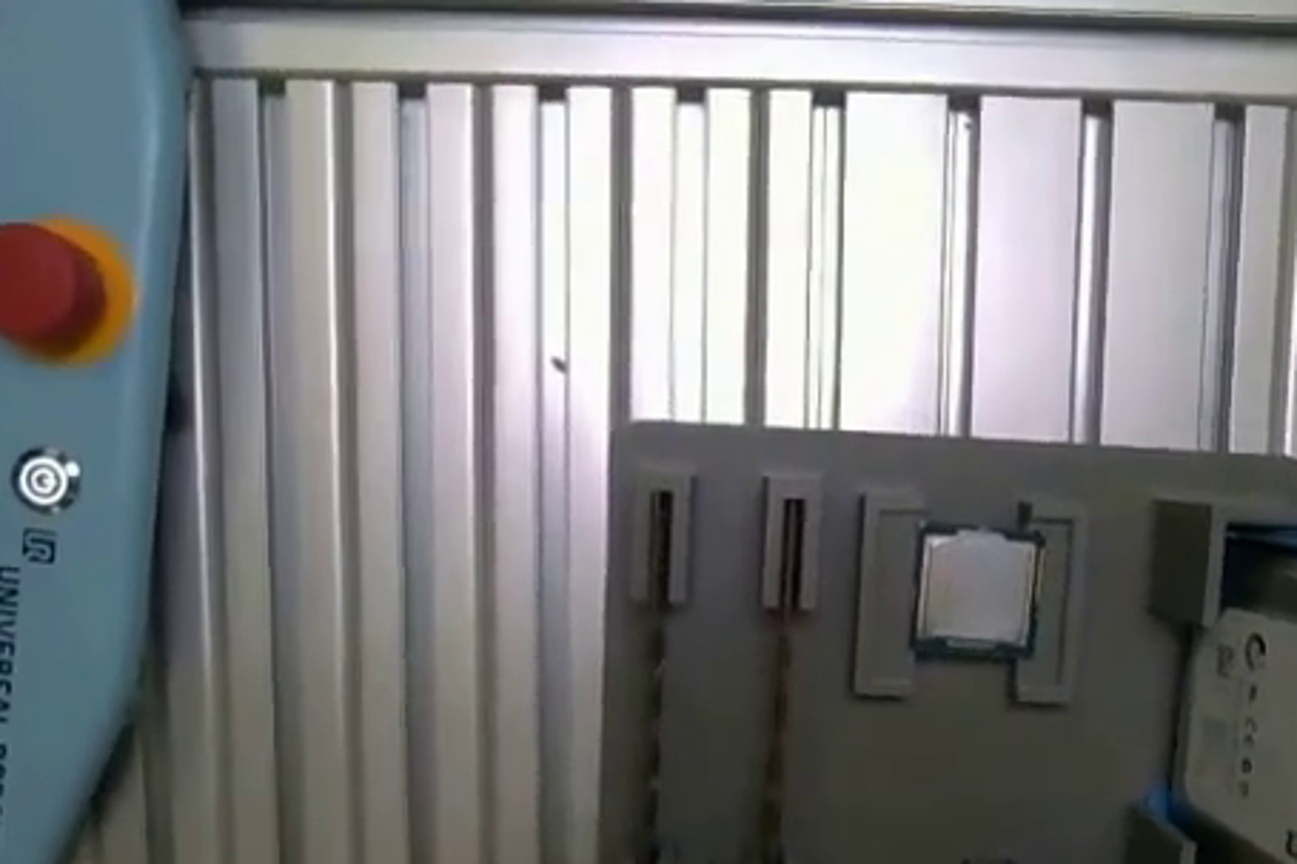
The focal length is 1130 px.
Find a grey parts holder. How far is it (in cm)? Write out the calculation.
Location: (805, 745)
Opposite edges: (606, 737), (1167, 768)
Span in the image = sqrt((1167 - 606)**2 + (768 - 737)**2) = 562 px
Real span ~ 16.8 cm
Distance from the camera = focal length * real span / span in the image = 1130 * 16.8 / 562 = 33.8 cm
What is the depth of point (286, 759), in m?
0.339
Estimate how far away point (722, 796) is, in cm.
33.5
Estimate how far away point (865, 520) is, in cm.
31.9
